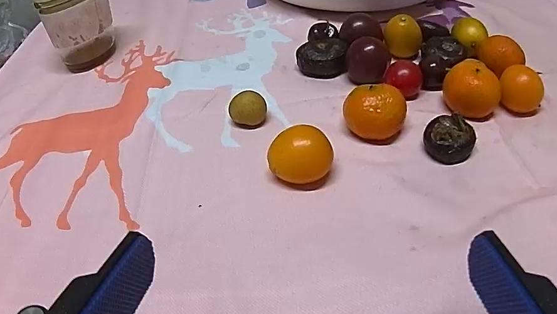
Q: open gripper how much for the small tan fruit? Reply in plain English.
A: 1.1 inches wide.
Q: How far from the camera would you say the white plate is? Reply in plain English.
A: About 15.2 inches.
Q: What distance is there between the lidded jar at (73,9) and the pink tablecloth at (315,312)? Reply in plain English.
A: I get 13.8 inches.
